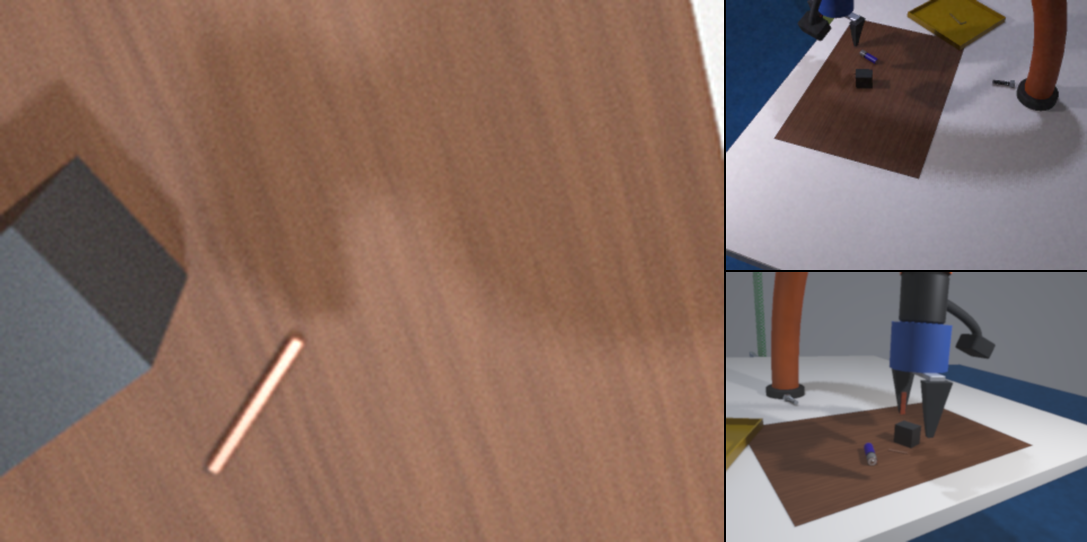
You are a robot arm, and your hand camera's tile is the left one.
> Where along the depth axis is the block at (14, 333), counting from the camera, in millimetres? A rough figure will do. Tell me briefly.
144 millimeters, roughly.
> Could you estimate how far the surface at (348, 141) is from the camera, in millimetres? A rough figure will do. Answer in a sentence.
It's about 168 millimeters away.
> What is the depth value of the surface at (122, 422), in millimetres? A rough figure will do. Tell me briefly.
About 189 millimeters.
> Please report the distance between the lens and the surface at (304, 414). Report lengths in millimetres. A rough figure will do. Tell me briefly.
Somewhere near 188 millimeters.
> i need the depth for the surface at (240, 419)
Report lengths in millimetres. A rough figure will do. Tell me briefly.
Roughly 186 millimeters from the viewpoint.
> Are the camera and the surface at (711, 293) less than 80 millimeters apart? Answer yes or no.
no
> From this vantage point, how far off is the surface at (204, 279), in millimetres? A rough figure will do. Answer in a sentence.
It's roughly 178 millimeters from the lens.
